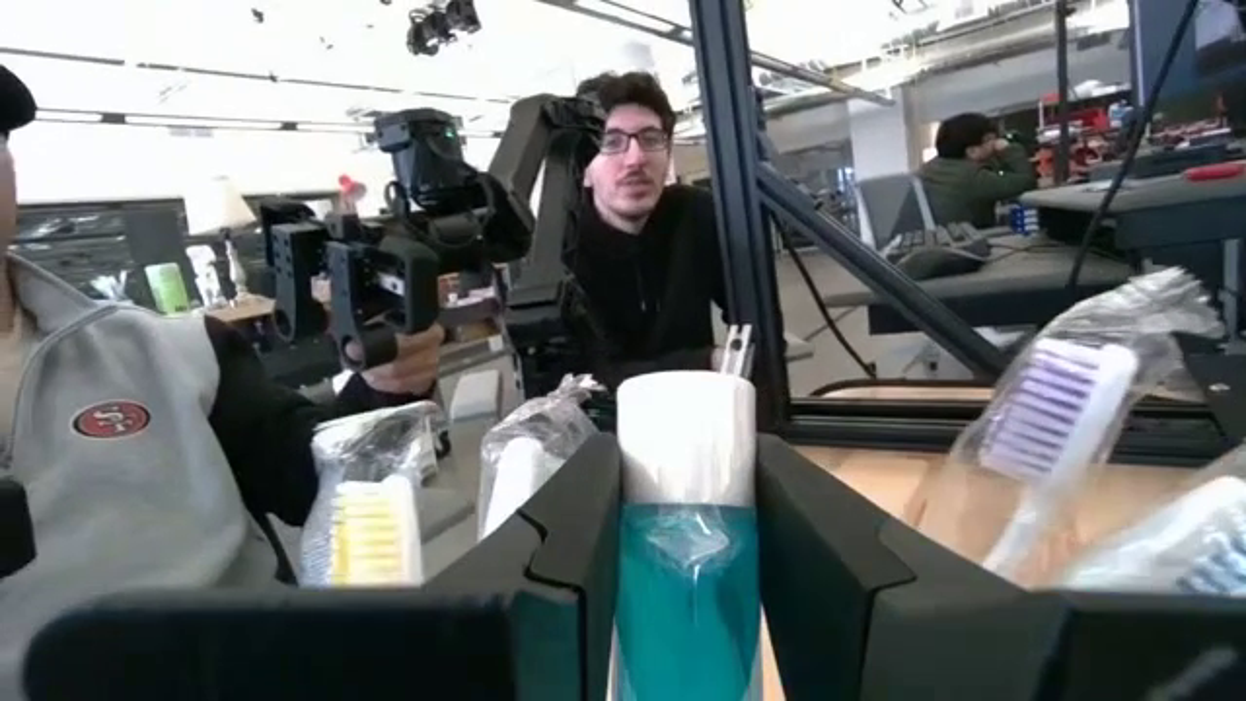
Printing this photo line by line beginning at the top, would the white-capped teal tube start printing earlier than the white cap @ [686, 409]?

no

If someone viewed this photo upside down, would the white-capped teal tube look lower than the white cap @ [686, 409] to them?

no

